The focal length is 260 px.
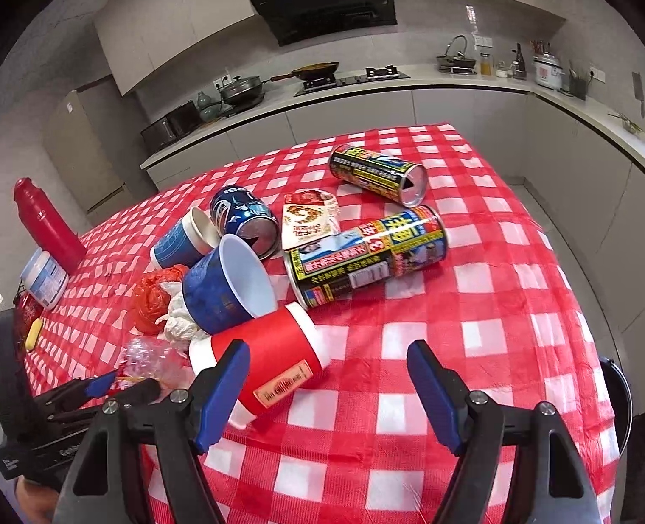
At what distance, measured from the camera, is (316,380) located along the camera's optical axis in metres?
0.18

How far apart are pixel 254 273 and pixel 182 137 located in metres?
2.04

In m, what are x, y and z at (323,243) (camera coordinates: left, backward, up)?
(0.000, -0.204, 0.014)

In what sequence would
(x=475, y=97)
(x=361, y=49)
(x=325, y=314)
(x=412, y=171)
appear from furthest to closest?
(x=361, y=49) → (x=475, y=97) → (x=412, y=171) → (x=325, y=314)

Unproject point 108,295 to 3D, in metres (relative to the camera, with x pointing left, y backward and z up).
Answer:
(0.376, -0.344, -0.053)

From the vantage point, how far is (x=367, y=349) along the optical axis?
18.7 centimetres

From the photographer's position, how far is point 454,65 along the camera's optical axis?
47.59 inches

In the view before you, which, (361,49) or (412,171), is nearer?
(412,171)

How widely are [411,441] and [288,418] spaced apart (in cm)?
8.7

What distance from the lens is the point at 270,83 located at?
1.69 meters

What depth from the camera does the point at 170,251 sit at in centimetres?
28.0

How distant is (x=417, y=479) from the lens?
112 mm

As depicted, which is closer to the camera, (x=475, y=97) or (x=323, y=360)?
(x=323, y=360)

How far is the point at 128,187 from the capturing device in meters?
1.67

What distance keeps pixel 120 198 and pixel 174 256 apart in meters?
2.14

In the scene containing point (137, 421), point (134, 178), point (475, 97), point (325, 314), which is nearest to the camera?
point (137, 421)

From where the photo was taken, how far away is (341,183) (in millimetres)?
362

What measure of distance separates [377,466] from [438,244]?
0.17 meters

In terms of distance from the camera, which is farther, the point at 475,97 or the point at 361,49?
the point at 361,49

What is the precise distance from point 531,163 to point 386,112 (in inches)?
43.06

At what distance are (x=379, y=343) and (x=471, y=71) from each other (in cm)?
196.5

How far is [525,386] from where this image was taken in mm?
127

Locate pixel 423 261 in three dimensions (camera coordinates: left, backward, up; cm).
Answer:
(-8.2, -20.3, 0.1)
